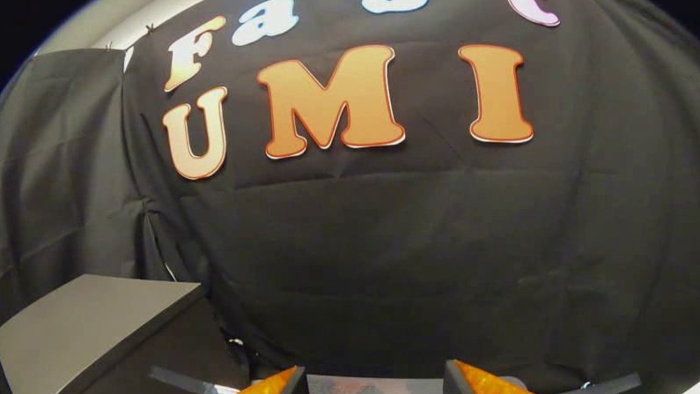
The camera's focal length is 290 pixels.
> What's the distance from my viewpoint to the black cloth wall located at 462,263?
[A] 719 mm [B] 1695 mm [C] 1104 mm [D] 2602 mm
[A] 719 mm
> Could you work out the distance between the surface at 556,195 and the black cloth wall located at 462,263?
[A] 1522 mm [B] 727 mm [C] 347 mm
[C] 347 mm
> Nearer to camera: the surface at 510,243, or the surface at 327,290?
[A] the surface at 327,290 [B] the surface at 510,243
[B] the surface at 510,243
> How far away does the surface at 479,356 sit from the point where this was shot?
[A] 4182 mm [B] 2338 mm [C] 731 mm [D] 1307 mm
[C] 731 mm
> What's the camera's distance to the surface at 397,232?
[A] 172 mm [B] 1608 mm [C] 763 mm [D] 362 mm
[C] 763 mm
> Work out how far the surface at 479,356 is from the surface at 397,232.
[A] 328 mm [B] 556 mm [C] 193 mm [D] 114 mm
[B] 556 mm
